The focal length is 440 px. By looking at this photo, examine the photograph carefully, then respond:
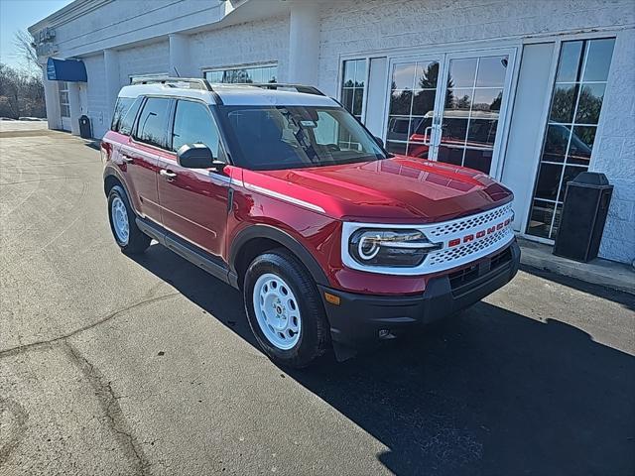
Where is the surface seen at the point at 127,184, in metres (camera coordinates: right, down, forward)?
(-2.22, -0.62, 5.14)

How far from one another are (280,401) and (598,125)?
5.00 metres

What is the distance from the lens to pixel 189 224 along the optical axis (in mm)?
4059

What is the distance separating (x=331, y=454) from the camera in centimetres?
243

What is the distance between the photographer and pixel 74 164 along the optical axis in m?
12.9

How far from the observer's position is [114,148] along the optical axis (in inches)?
210

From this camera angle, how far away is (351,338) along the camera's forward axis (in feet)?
8.81

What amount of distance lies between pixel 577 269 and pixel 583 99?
2.13 metres

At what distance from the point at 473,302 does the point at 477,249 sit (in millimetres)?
371

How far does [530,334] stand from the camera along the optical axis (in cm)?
377

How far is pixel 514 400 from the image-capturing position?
290 cm

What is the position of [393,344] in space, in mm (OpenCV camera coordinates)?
(616, 865, 3561)

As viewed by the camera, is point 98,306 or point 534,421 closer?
point 534,421

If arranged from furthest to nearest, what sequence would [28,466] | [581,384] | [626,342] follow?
[626,342] → [581,384] → [28,466]

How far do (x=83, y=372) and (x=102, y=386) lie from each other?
256 mm

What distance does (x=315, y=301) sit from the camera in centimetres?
286

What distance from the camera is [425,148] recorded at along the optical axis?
7.26 m

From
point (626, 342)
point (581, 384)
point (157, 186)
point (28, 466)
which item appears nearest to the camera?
point (28, 466)

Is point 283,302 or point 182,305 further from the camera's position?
point 182,305

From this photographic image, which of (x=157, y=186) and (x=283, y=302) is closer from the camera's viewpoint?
(x=283, y=302)

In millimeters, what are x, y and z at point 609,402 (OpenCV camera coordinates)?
(1935, 1087, 2906)

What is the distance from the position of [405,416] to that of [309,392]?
0.65m

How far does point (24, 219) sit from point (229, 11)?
6170 millimetres
